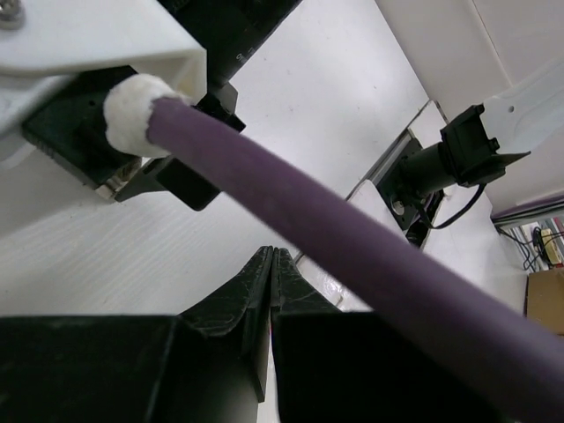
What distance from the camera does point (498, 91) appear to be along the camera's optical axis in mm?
659

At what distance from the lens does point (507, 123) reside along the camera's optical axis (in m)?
0.367

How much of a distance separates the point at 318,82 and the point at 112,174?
39.0 cm

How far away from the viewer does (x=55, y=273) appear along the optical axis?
0.180m

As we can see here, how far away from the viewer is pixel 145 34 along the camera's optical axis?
0.198ft

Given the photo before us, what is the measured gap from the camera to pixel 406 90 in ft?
2.018

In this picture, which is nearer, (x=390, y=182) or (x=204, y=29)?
(x=204, y=29)

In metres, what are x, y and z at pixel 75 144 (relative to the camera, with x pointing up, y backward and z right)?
(0.013, -0.062, -0.038)

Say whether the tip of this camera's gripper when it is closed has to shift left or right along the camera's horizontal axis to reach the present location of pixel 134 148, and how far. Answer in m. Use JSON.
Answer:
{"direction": "left", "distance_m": 0.020}

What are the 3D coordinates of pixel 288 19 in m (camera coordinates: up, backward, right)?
(0.239, -0.415, 0.005)

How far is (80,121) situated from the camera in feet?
0.202

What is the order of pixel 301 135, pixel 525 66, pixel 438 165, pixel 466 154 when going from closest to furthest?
1. pixel 301 135
2. pixel 466 154
3. pixel 438 165
4. pixel 525 66

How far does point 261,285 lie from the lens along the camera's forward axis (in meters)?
0.098

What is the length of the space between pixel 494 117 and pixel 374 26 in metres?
0.327

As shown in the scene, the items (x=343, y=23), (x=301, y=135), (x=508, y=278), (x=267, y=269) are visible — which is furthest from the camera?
(x=508, y=278)

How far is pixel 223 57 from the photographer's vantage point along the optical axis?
0.124m

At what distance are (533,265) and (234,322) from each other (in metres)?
1.017

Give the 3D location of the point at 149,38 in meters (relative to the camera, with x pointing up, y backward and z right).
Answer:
(0.032, -0.061, -0.024)

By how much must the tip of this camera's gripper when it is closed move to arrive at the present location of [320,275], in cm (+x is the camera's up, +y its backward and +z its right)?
(-3.8, -16.7, 3.9)

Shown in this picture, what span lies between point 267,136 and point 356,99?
0.204m

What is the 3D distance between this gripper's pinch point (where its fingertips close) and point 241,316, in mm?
74

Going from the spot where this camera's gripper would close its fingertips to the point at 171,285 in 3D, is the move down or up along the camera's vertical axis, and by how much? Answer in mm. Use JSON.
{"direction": "down", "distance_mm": 28}

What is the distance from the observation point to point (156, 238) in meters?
0.223

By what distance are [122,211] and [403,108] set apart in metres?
0.505

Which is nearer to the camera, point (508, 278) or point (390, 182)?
point (390, 182)

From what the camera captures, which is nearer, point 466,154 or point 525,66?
point 466,154

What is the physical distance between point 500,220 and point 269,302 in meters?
0.807
